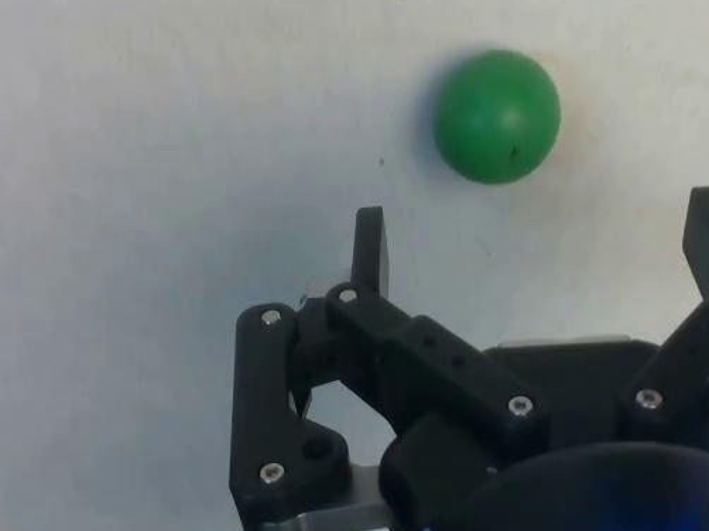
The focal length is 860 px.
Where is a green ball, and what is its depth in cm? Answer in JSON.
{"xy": [496, 113], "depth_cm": 28.0}
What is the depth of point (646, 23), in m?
0.298
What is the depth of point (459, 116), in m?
0.284
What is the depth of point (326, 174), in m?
0.336
